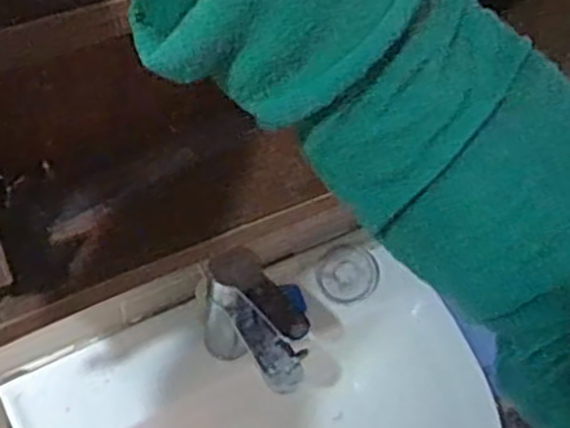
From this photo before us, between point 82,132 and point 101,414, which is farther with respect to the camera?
point 101,414

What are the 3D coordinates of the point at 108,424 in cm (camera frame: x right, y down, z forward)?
(-17.6, 21.0, 74.8)

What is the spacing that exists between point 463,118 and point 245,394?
0.678 m

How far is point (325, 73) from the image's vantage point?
22.6 centimetres

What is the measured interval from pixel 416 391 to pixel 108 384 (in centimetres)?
33.9

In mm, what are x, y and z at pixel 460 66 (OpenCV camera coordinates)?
(57, -48, 248)

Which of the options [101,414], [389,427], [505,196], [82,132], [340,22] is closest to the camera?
[340,22]

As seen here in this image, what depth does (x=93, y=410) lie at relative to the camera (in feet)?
2.464

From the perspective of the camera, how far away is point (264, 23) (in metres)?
0.213

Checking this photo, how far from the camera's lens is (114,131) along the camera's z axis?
21.04 inches

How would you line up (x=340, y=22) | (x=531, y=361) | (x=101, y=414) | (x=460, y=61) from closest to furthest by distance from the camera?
(x=340, y=22) → (x=460, y=61) → (x=531, y=361) → (x=101, y=414)

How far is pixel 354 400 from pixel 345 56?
0.699 meters

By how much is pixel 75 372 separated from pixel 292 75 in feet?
2.025

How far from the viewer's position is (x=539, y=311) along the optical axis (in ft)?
1.005

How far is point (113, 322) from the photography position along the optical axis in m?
0.788

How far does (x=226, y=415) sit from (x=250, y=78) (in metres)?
0.685

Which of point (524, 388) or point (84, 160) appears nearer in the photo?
point (524, 388)

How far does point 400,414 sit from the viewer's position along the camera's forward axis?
0.848 meters

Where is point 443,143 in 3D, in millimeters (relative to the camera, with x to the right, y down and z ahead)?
(52, -23, 253)

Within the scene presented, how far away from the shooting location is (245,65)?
0.755 feet

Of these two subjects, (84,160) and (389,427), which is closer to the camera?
(84,160)

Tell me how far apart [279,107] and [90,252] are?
290 mm

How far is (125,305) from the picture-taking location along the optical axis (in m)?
0.780
